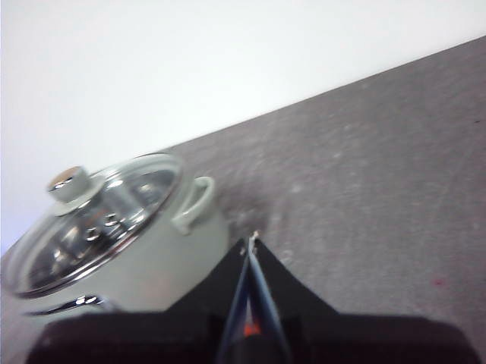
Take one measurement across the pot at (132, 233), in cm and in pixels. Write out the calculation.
Actual size ≈ 26.7 cm
Edge pixels: (10, 257), (224, 220)
Size in pixels = √((224 - 10)² + (257 - 220)²) = 217 px
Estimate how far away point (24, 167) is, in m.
1.056
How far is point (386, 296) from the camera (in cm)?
31.4
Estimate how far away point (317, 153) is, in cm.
57.0
